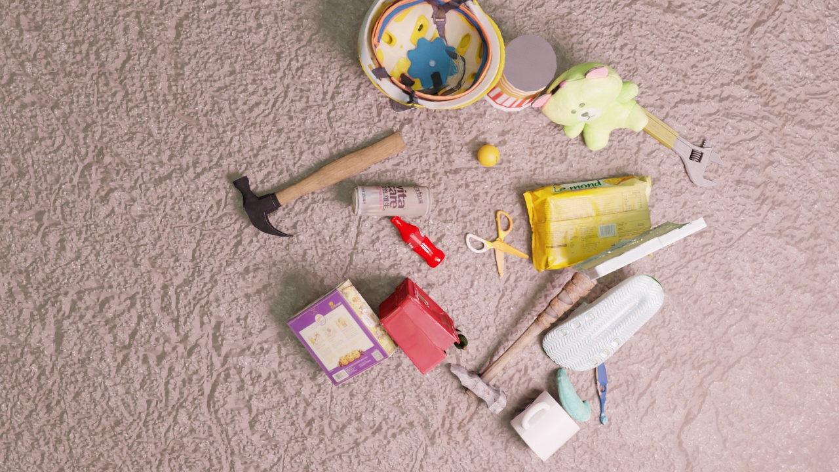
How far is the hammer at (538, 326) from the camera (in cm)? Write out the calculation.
Edge pixels: (588, 275), (486, 385)
Physical size across the view ≈ 27.6 cm
Size in pixels = sqrt((588 - 486)^2 + (385 - 275)^2) = 150 px
Focal length ≈ 600 px
Depth = focal length * physical size / size in pixels = 600 * 27.6 / 150 = 110.4 cm
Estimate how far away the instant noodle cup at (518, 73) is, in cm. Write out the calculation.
Edge pixels: (539, 36), (508, 111)
Physical size across the view ≈ 14.3 cm
Size in pixels = sqrt((539 - 508)^2 + (111 - 36)^2) = 81 px
Depth = focal length * physical size / size in pixels = 600 * 14.3 / 81 = 105.9 cm
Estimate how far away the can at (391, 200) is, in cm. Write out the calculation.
Edge pixels: (352, 201), (431, 201)
Physical size across the view ≈ 14.1 cm
Size in pixels = 431 - 352 = 79 px
Depth = focal length * physical size / size in pixels = 600 * 14.1 / 79 = 107.1 cm
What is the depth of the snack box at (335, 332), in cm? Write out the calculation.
Edge pixels: (319, 298), (369, 368)
Physical size across the view ≈ 14.8 cm
Size in pixels = sqrt((369 - 319)^2 + (368 - 298)^2) = 86 px
Depth = focal length * physical size / size in pixels = 600 * 14.8 / 86 = 103.3 cm
